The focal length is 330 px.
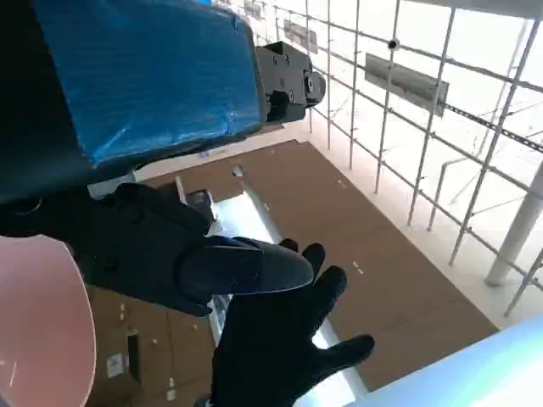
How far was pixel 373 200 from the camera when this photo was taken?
11.754ft

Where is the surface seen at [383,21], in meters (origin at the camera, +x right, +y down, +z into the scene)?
(1.198, -1.944, 3.480)

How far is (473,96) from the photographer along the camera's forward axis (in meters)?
2.817

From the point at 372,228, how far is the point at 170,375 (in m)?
2.100

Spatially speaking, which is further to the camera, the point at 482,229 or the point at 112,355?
the point at 482,229

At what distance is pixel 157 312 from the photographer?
2.539m

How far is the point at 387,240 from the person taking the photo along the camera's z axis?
3.028 metres

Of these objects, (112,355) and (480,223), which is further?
(480,223)

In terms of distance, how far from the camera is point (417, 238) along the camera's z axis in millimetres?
3115

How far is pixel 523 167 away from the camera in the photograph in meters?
2.589

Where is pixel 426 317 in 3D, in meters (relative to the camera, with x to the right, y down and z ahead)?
(1.147, 0.824, 2.430)

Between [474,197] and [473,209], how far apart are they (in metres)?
0.130

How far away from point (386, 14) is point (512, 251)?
8.488 ft

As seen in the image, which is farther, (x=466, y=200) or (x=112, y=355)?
(x=466, y=200)

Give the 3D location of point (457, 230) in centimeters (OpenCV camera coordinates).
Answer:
(175.8, 23.0, 310.1)

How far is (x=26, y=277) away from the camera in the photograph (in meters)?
0.312

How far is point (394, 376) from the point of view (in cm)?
214.2

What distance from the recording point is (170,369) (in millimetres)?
2221

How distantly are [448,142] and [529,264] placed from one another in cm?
125.2

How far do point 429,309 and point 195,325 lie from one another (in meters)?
1.751

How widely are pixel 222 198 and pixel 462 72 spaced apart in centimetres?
264.0
